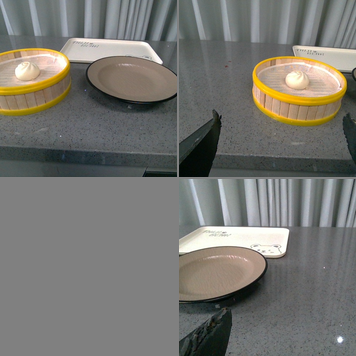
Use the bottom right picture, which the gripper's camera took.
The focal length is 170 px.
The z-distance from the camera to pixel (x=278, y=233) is 700 mm.
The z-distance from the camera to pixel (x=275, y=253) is 529 mm.
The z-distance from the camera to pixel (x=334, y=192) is 724 mm.
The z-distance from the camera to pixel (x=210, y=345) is 77 mm.
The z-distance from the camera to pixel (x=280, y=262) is 487 mm.
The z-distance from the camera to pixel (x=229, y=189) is 762 mm.
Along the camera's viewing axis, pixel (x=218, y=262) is 438 mm out.
